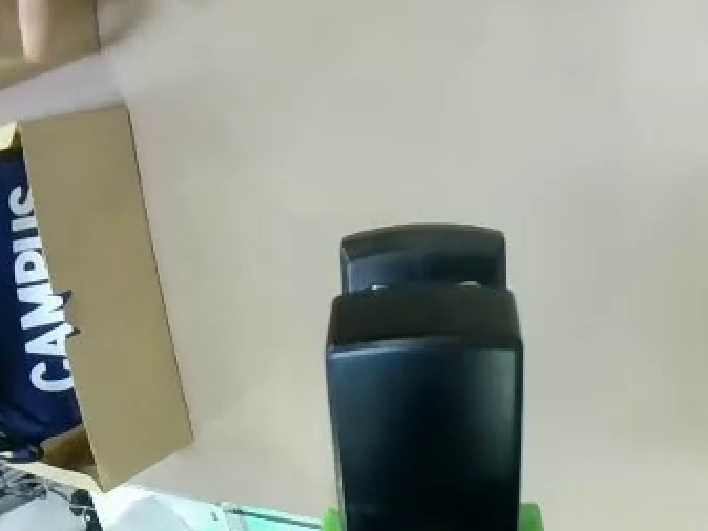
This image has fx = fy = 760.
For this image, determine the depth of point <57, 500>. 218.7 cm
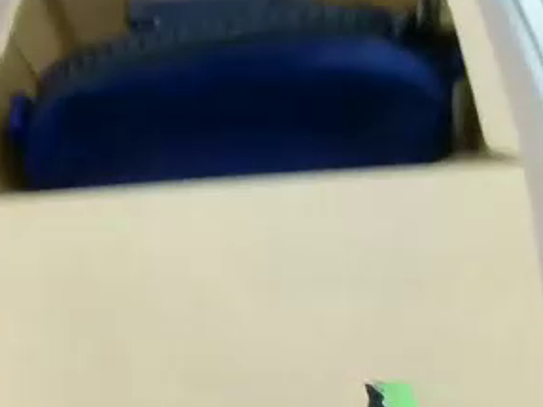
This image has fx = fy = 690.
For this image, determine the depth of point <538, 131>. 35.4 cm
